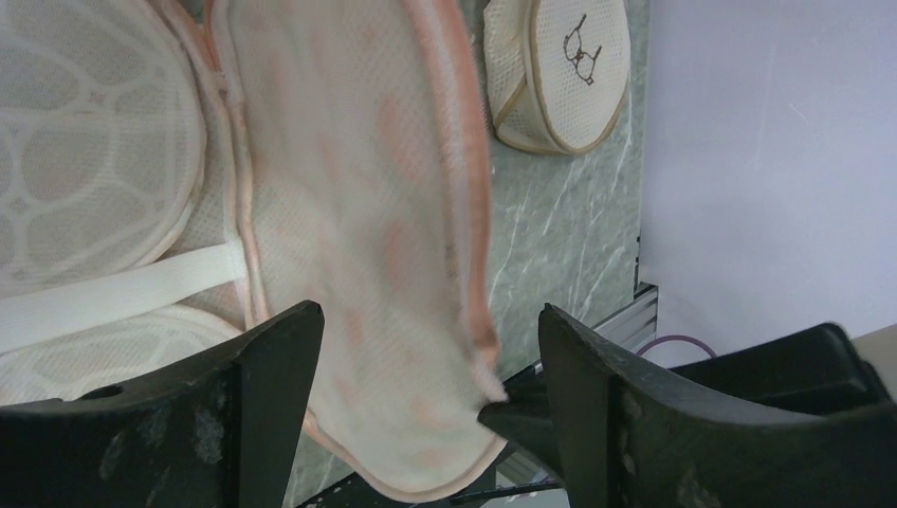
the white strap at pixel (60,311) separation from fingertips: 0.177 m
the laundry bag at pixel (244,158) camera depth: 0.227 m
side shift to align with the laundry bag at pixel (244,158): left: 0.096 m
